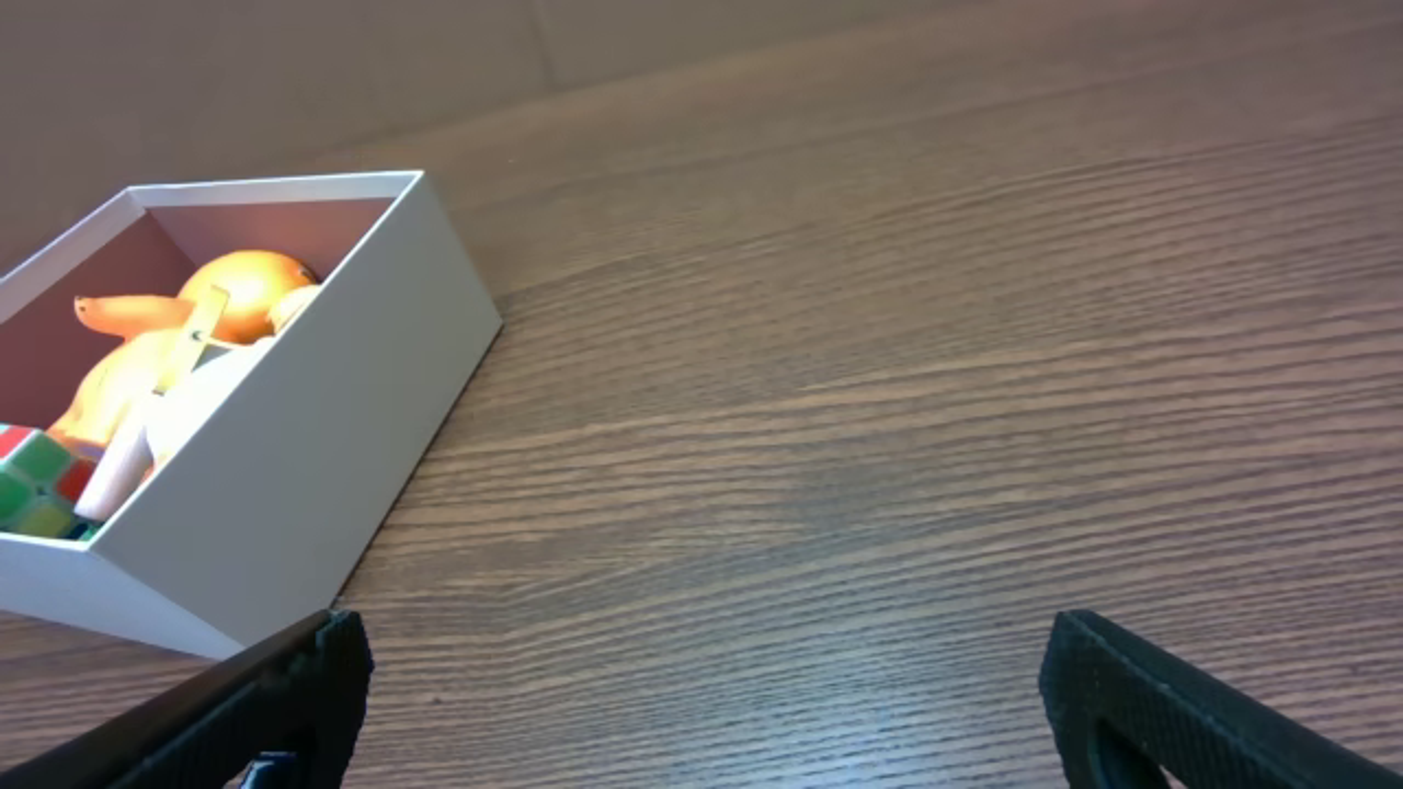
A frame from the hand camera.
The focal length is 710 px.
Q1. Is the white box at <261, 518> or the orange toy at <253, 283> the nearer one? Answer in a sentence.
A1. Between the white box at <261, 518> and the orange toy at <253, 283>, the one closer to the camera is the white box.

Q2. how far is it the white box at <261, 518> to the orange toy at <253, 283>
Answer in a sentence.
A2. Measured in 3D, the distance from the white box at <261, 518> to the orange toy at <253, 283> is 16.0 centimetres.

